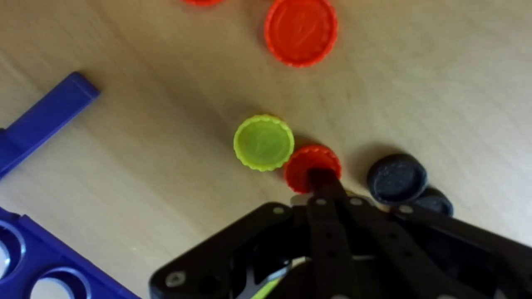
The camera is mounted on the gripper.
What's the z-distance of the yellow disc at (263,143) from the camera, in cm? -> 15.9 centimeters
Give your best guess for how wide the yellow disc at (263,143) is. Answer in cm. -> 3.1 centimeters
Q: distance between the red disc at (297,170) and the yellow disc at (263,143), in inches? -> 1.0 inches
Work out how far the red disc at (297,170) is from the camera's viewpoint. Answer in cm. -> 16.6 centimeters
